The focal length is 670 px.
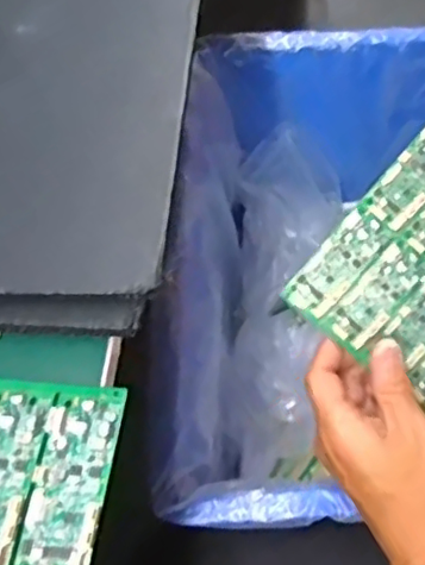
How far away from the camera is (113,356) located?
1.139 feet

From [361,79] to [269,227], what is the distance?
190 mm

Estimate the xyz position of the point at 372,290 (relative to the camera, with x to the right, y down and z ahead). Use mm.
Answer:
(100, 5, 411)

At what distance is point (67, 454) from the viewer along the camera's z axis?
32.3 cm

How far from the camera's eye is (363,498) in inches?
15.52

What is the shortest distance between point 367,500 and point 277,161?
1.354ft

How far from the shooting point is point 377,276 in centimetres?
40.8

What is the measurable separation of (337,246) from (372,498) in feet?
0.47

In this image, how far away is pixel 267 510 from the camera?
1.501 ft

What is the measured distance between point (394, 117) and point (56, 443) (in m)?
0.49

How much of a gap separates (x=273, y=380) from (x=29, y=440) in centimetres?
35.9

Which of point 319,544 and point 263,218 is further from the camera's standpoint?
point 263,218

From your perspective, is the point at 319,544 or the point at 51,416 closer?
the point at 51,416

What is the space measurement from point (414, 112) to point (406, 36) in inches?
3.93

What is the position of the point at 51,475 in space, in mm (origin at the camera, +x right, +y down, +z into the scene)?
(-66, 80, 321)

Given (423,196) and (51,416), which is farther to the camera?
(423,196)

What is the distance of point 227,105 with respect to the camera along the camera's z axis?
0.64 meters

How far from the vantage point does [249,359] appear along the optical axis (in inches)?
26.51

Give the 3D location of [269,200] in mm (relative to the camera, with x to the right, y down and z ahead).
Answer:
(65, -92, 739)

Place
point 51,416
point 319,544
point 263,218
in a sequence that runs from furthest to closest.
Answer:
point 263,218 → point 319,544 → point 51,416

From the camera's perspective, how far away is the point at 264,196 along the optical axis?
0.74m

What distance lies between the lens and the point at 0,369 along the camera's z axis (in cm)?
34.3

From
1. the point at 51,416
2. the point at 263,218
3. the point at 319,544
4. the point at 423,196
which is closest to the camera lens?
the point at 51,416
